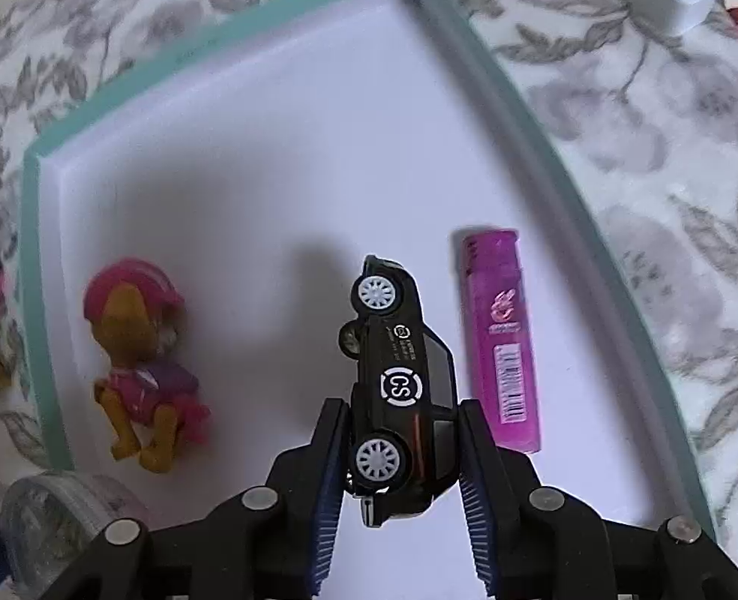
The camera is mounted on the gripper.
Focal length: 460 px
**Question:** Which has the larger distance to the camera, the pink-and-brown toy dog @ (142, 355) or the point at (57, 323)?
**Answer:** the point at (57, 323)

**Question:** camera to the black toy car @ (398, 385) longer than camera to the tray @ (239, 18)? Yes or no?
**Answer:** no

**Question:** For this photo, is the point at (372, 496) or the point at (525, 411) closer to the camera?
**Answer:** the point at (372, 496)

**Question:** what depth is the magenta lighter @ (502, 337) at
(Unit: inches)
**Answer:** about 6 inches

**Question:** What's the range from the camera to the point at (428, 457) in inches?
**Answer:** about 4 inches

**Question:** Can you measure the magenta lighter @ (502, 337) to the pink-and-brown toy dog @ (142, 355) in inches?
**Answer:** about 5 inches

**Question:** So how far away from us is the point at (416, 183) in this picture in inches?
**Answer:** about 7 inches

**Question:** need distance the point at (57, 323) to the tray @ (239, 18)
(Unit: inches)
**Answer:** about 7 inches

